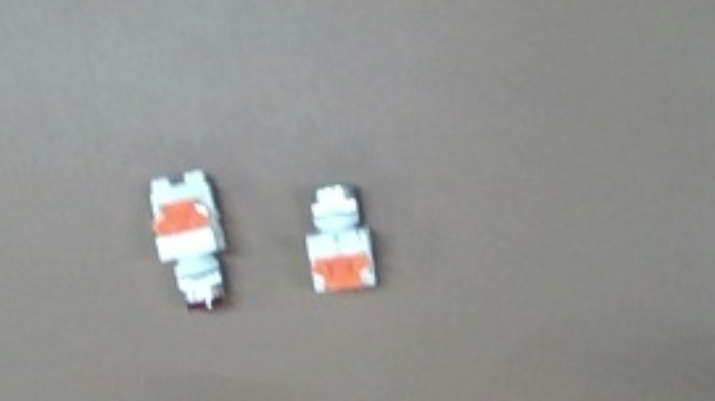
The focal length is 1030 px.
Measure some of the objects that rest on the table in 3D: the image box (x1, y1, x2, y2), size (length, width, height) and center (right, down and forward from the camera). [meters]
1. white orange plastic connector: [150, 171, 224, 309], [0.083, 0.039, 0.027], [-0.103, 0.025, 0.641] m

